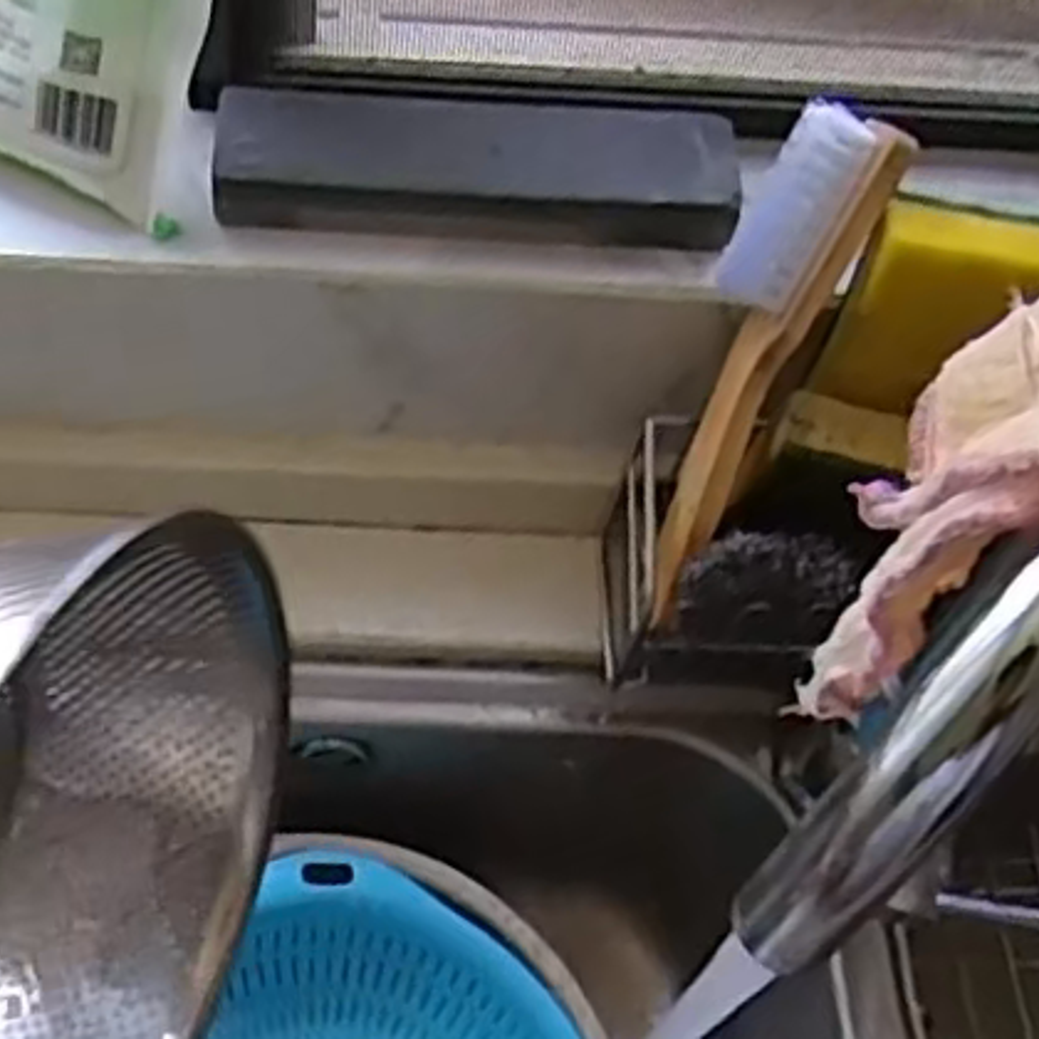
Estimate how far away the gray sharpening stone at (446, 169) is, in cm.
50.5
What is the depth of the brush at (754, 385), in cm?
49.4
